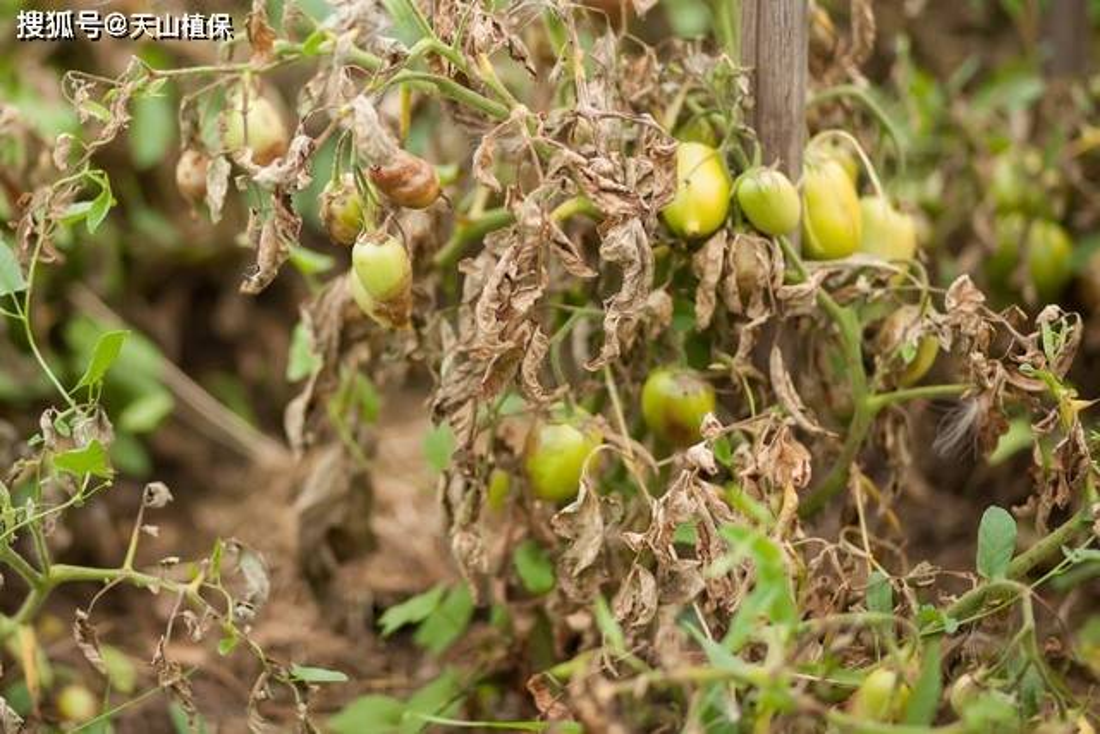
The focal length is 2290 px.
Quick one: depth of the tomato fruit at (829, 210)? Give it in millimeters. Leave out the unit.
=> 1429
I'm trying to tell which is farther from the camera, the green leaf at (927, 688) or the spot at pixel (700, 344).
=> spot at pixel (700, 344)
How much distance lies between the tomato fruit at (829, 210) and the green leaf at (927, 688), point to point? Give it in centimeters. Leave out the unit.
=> 35.9
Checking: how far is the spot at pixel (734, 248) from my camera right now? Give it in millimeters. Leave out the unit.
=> 1383
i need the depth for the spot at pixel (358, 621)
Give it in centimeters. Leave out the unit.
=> 183.3
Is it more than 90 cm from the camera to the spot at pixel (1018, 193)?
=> yes
